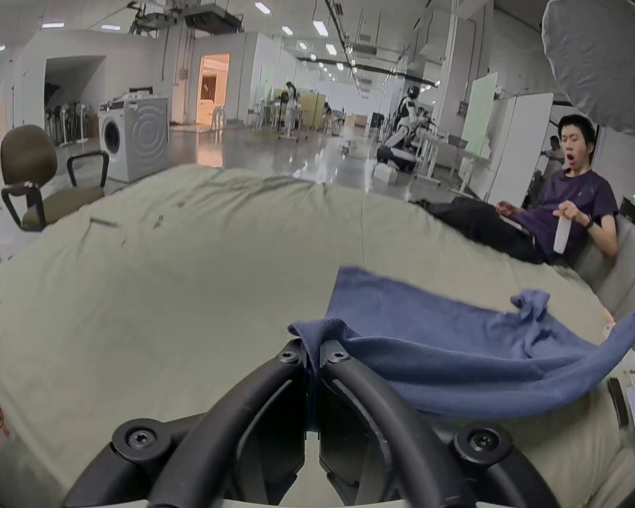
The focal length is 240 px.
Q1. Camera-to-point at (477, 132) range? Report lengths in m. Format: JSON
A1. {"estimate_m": 3.11}

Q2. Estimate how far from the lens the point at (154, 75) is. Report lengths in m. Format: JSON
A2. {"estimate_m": 4.59}

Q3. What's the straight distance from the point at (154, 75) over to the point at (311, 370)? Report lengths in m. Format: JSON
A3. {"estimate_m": 8.32}

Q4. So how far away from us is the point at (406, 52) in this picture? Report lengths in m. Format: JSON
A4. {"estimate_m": 5.01}

